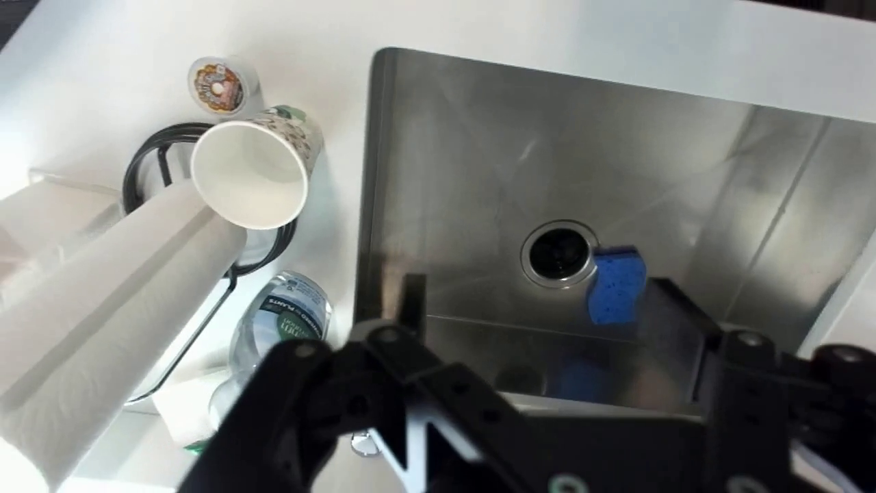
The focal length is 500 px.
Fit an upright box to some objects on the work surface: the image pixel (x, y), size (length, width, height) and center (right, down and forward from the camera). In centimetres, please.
white paper cup: [254, 172]; [9.0, 8.8, 11.8]; [-15.0, -8.3, 44.6] cm

